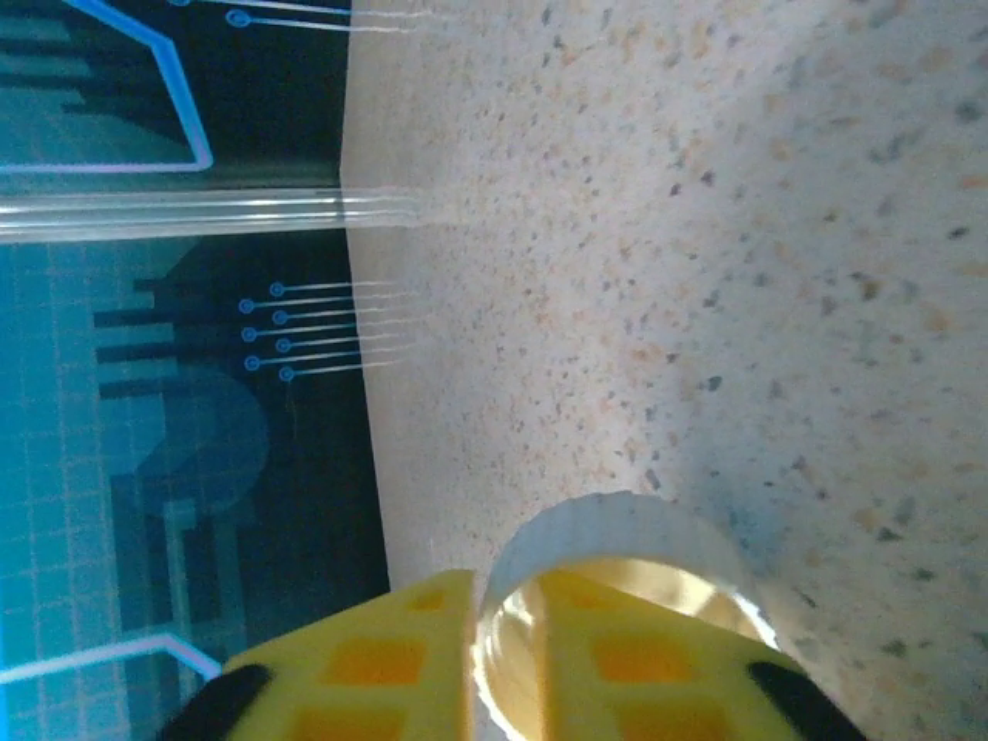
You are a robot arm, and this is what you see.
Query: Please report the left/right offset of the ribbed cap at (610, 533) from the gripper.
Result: About 1.5 cm to the right, I think.
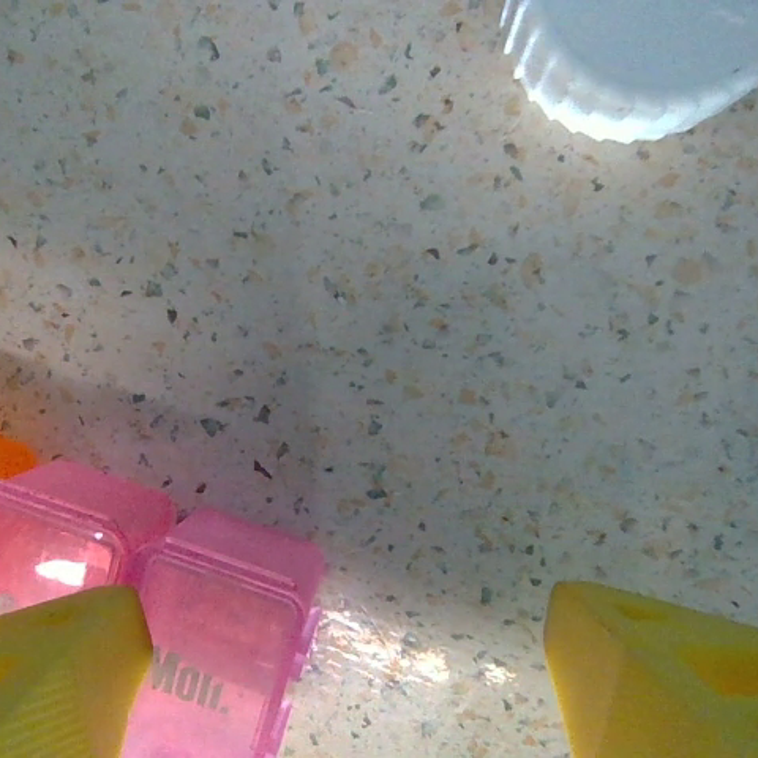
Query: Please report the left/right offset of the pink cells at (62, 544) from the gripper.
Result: About 4.3 cm to the left, I think.
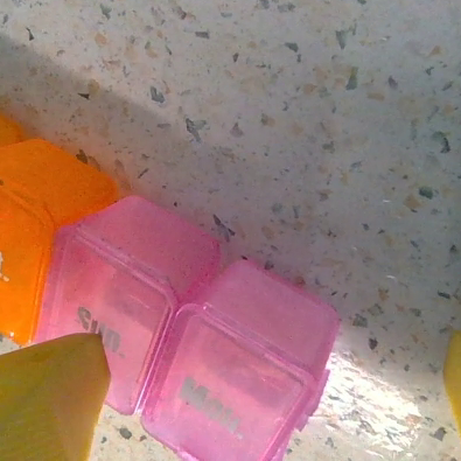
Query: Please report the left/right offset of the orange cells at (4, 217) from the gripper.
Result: About 5.5 cm to the left, I think.
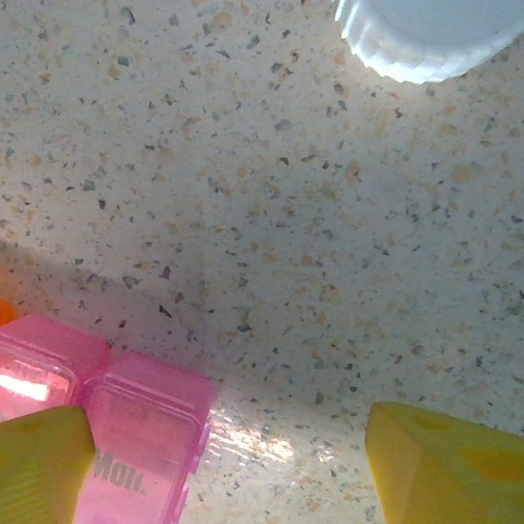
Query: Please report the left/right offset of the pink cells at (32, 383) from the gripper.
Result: About 4.3 cm to the left, I think.
